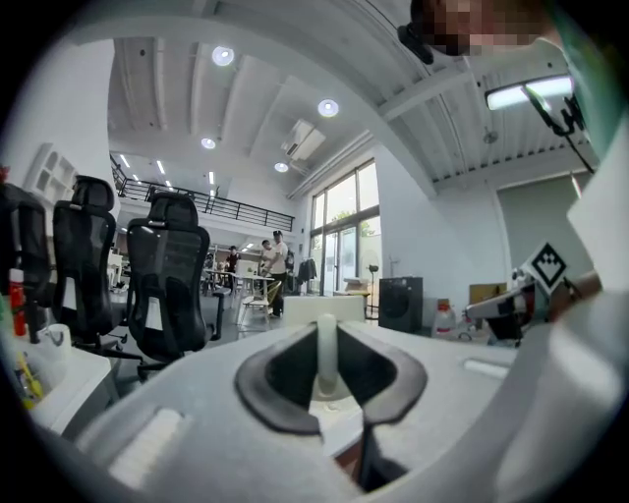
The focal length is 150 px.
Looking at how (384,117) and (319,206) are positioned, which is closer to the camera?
(384,117)

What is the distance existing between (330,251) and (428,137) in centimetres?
416.5

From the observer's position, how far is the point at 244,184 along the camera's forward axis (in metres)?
5.75

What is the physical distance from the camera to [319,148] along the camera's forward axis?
4.92m

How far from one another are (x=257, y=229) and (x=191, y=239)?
5.58m

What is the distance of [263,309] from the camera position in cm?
294.8

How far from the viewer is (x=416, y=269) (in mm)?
2538

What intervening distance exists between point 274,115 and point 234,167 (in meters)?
2.90

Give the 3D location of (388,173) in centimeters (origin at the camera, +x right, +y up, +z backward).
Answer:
(169.3, 186.0, -322.4)

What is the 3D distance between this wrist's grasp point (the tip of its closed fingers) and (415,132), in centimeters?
235.8

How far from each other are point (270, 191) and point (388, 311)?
6.61 m

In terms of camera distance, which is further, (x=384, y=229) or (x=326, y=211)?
(x=326, y=211)

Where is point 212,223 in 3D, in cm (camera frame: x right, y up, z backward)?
(-398.4, 95.1, -479.3)

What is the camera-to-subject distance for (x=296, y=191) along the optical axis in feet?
20.69

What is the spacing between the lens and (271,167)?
248.57 inches

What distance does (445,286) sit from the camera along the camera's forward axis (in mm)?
2051

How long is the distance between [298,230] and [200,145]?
5.71 meters

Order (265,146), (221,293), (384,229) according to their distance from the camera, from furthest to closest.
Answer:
(265,146)
(384,229)
(221,293)

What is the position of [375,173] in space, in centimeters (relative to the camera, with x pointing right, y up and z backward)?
(164.5, 221.9, -392.1)

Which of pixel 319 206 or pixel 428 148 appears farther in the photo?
pixel 319 206

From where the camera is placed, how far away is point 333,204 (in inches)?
212.55

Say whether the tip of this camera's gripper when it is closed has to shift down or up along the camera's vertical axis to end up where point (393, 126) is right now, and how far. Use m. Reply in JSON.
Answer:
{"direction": "up", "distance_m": 1.430}

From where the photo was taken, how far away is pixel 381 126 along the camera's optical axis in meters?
1.21

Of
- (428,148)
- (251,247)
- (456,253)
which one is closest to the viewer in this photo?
(428,148)

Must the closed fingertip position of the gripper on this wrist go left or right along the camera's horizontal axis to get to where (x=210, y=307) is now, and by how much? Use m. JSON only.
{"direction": "left", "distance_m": 2.224}

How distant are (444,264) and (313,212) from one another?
5.24 meters

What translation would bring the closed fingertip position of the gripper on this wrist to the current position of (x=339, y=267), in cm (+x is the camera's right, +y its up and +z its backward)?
(62.9, -55.0, -458.3)
